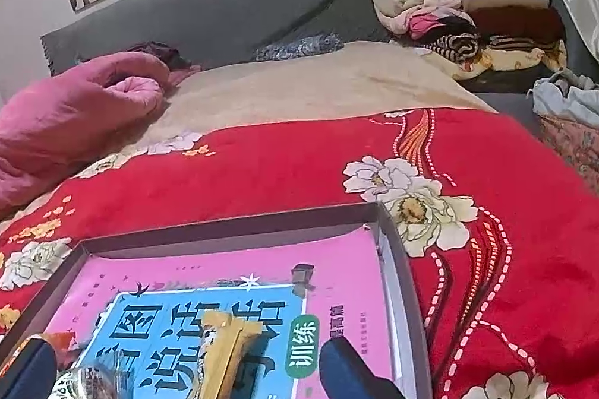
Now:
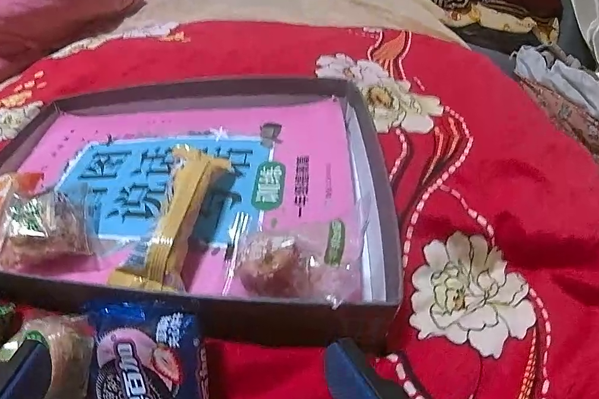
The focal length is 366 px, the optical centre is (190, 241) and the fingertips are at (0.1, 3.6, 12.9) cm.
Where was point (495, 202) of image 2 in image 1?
[536, 325]
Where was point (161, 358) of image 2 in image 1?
out of view
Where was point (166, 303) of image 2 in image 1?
out of view
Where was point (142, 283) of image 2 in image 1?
out of view
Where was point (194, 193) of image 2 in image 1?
[226, 370]
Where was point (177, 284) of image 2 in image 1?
out of view
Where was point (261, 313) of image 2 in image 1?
out of view
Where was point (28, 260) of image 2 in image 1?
out of view
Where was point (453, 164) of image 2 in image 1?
[492, 289]
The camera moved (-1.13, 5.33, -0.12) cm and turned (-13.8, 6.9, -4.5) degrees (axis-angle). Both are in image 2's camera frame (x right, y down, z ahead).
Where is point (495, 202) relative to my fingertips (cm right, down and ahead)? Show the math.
In image 1: (536, 325)
Lens distortion: too large to triangulate
Depth ≈ 17.2 cm
Right of the camera ≈ 19.5 cm
Down from the camera ≈ -2.5 cm
From the fingertips = (right, down, depth) - fingertips = (19.5, -2.5, 17.2) - (0.1, 3.6, 12.9) = (19.4, -6.1, 4.3) cm
Is that point where the fingertips would close? no
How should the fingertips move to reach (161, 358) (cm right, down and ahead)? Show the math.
In image 1: out of view, so can't triangulate
Depth ≈ 13.7 cm
Right of the camera ≈ -1.1 cm
Down from the camera ≈ 4.6 cm
From the fingertips = (right, down, depth) - fingertips = (-1.1, 4.6, 13.7) - (0.1, 3.6, 12.9) = (-1.2, 1.0, 0.8) cm
Is that point where the fingertips would close? maybe
